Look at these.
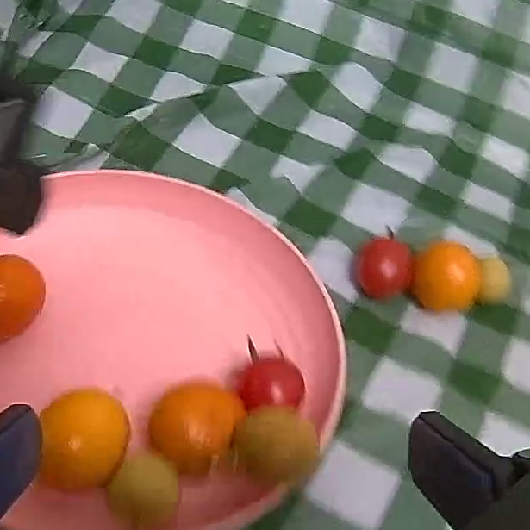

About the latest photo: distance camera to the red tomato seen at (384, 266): 33.4 centimetres
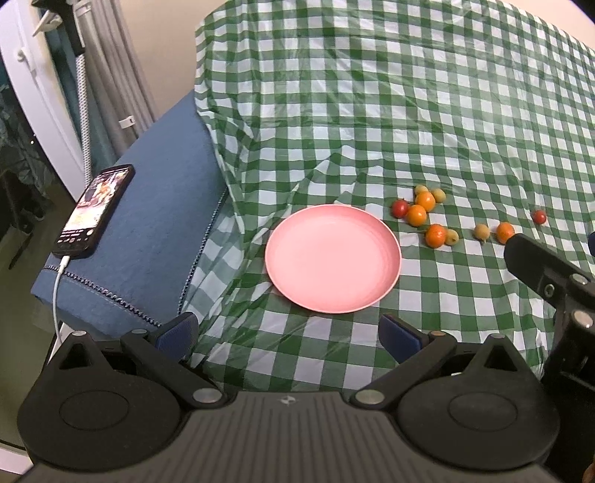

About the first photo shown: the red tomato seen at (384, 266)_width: 3.2 centimetres
